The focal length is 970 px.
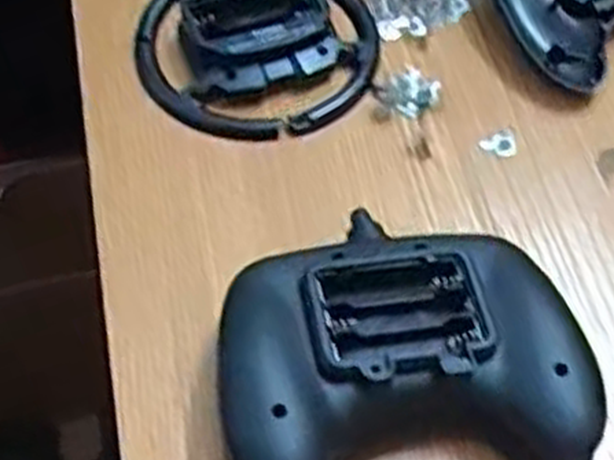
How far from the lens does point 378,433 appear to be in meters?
0.313

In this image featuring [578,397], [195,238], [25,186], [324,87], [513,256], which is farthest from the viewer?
[25,186]

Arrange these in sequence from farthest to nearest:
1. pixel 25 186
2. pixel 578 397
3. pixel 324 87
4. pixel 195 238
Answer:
pixel 25 186 → pixel 324 87 → pixel 195 238 → pixel 578 397

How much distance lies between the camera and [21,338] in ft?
2.995

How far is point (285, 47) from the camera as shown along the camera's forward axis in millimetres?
410

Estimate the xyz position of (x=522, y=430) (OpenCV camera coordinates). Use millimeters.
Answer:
(70, 65, 312)

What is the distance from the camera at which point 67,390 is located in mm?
1000

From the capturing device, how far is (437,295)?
0.327 metres

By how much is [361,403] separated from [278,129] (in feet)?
0.465

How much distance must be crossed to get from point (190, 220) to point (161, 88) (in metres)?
0.067

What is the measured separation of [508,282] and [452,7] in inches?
6.61

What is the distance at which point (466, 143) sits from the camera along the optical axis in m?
0.404

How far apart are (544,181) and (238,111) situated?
129mm

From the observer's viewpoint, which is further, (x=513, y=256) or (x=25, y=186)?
(x=25, y=186)

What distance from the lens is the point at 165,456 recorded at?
0.320 meters

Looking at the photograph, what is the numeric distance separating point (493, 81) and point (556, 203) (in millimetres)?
68

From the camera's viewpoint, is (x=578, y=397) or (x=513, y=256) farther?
(x=513, y=256)

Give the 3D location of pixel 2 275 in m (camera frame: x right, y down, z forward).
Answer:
(-0.264, 0.040, 0.838)

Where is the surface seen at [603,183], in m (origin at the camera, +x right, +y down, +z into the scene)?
(0.120, -0.019, 0.393)

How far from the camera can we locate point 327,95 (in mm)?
414

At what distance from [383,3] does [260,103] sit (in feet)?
0.269

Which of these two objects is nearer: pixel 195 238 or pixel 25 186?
pixel 195 238

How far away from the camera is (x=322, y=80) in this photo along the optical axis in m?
0.415
